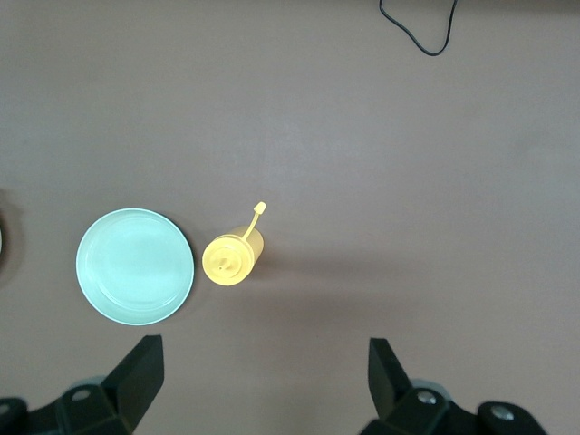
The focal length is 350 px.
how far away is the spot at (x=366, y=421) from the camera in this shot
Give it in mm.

approx. 622mm

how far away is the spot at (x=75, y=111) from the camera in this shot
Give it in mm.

approx. 589mm

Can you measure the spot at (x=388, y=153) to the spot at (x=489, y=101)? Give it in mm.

approx. 189mm

